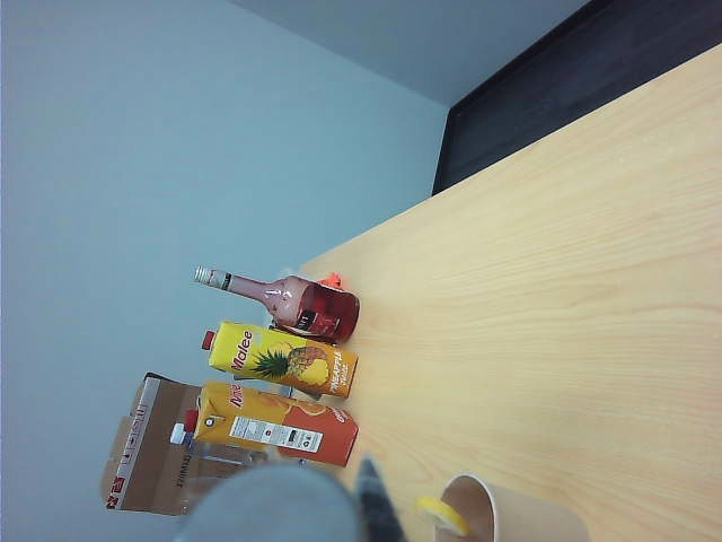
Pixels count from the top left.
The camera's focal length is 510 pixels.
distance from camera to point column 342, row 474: 78.4 cm
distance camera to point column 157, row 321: 156.2 cm
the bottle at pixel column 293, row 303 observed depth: 88.0 cm
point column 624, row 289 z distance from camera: 40.9 cm
